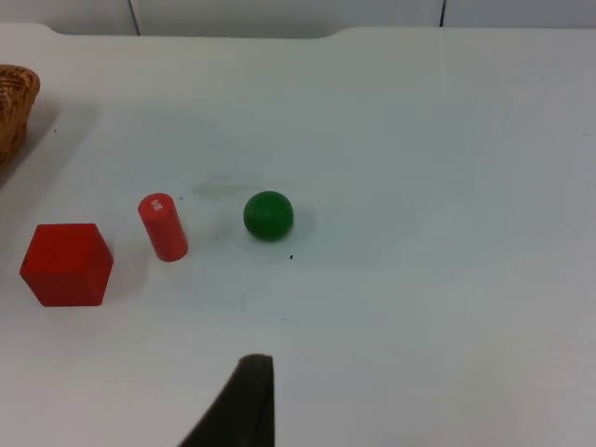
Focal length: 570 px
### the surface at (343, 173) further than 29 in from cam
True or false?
false

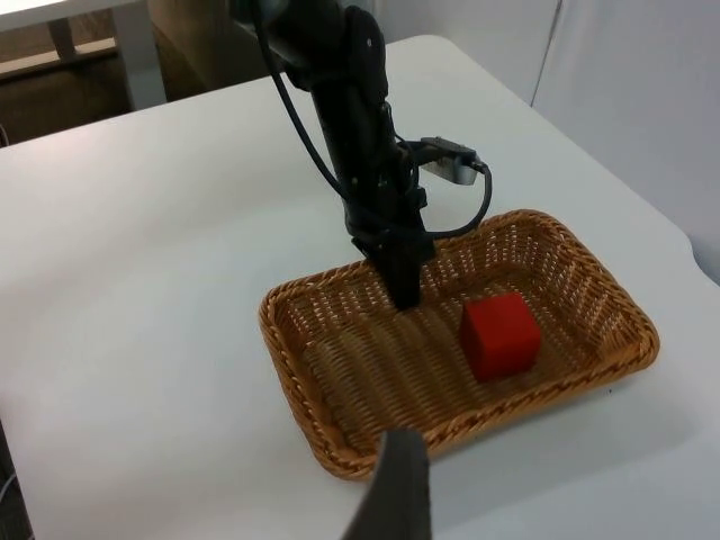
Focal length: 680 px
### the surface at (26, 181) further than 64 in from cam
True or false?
false

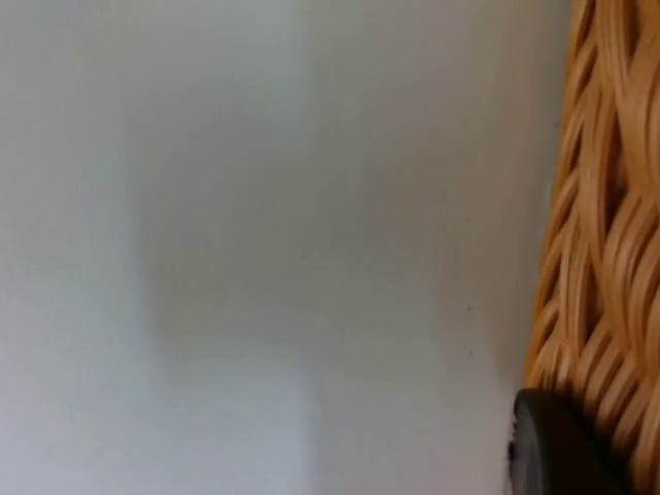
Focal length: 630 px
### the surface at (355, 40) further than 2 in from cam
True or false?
true

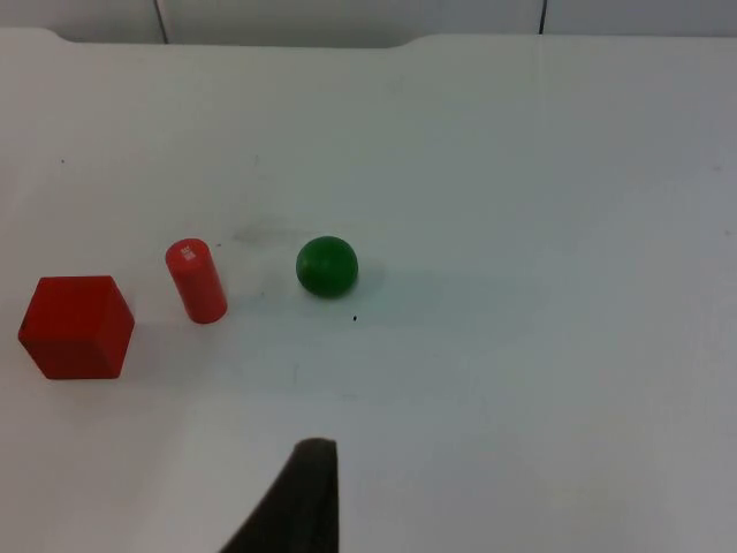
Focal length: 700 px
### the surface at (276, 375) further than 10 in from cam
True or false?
true

